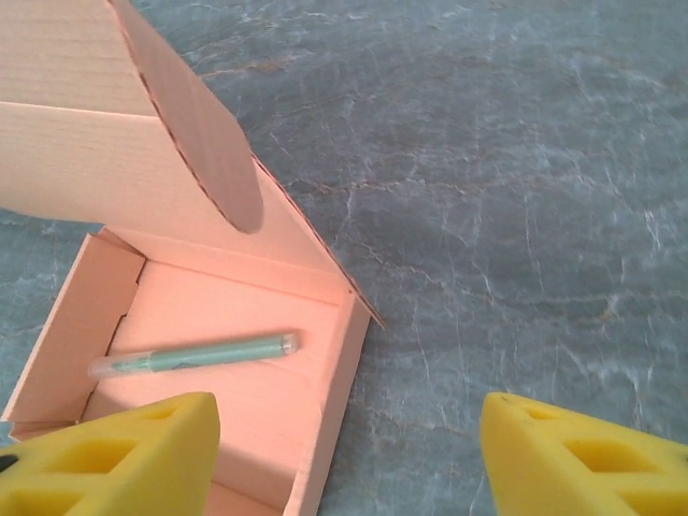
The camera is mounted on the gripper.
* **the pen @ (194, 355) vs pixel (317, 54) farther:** Pixel (317, 54).
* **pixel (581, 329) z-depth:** 18.6 cm.
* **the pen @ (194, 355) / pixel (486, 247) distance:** 16.1 cm.
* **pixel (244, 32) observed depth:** 30.5 cm.
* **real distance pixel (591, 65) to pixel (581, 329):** 14.5 cm.
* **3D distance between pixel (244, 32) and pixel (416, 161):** 17.4 cm.
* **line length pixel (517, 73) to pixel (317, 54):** 12.8 cm.
